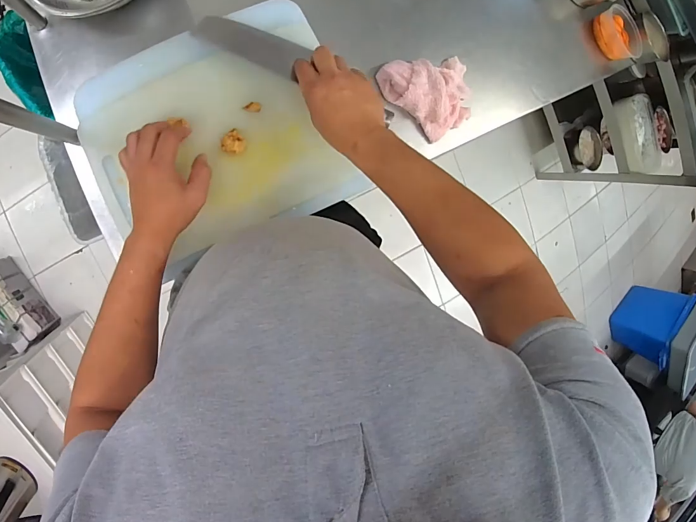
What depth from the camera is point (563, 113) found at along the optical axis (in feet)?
4.726

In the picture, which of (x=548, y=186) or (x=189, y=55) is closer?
(x=189, y=55)

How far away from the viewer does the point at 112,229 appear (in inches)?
20.56

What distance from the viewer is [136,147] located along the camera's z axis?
0.414 m

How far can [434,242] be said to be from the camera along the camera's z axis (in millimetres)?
443

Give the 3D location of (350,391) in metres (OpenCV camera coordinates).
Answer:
(0.003, 0.084, 0.244)

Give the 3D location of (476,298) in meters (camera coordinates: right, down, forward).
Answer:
(0.144, 0.043, 0.418)

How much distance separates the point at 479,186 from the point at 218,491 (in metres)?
1.721

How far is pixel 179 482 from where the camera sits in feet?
0.607

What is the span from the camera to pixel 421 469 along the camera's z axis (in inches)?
7.71

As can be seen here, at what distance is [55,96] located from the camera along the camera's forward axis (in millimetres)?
456

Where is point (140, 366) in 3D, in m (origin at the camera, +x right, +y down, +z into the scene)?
(-0.228, 0.124, 0.382)

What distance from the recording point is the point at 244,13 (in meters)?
0.496

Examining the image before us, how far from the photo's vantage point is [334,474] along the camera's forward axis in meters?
0.194

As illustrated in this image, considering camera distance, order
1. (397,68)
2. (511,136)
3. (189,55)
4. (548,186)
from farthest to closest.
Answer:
(548,186), (511,136), (397,68), (189,55)

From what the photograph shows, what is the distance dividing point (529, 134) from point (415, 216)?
155.1 cm

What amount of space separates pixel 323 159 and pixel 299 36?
0.650 ft

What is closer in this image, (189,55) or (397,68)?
(189,55)

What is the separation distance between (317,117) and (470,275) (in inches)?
10.58

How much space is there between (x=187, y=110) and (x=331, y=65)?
0.718ft

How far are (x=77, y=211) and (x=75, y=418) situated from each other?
0.735 metres

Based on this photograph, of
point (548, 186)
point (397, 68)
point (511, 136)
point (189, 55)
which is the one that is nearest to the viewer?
point (189, 55)
